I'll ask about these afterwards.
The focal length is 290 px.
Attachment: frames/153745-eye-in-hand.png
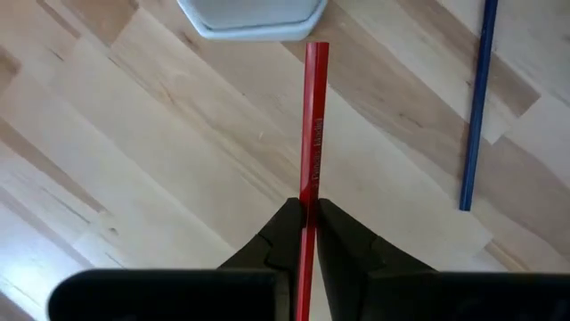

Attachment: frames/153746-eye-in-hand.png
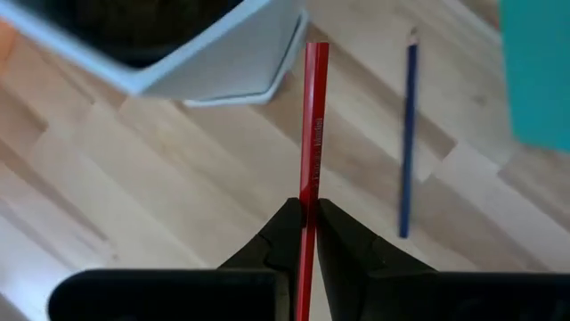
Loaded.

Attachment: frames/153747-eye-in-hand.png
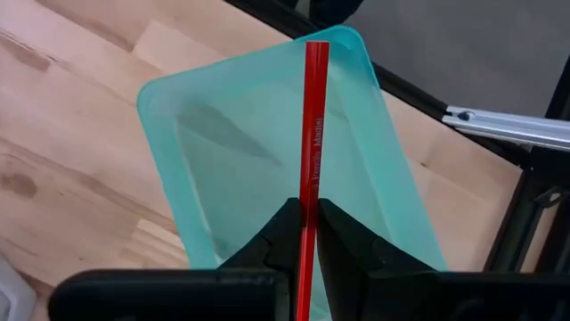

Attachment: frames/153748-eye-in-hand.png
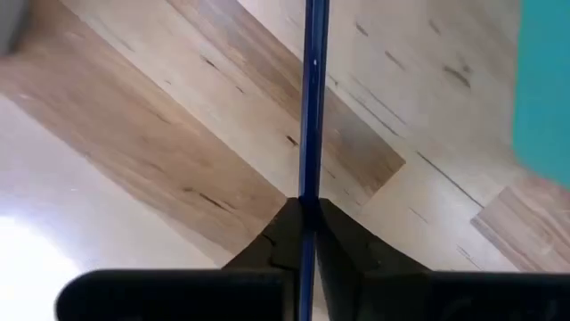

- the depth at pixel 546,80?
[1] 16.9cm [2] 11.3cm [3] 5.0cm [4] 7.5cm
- 2
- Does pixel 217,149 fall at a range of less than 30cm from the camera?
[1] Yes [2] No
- 1
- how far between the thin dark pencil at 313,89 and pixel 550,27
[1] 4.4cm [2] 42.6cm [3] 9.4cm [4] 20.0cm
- 3
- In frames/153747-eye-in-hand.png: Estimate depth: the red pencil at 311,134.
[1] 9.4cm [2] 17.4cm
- 1
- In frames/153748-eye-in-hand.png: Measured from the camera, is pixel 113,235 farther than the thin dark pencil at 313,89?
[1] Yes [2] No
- 1
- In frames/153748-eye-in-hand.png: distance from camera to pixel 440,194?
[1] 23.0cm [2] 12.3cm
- 2
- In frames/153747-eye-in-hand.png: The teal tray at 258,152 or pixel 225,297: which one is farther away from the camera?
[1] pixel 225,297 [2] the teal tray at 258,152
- 2
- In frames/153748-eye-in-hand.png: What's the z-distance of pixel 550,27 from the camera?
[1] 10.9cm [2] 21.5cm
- 1
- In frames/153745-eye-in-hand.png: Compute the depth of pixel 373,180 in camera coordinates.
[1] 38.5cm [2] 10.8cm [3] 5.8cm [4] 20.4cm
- 4
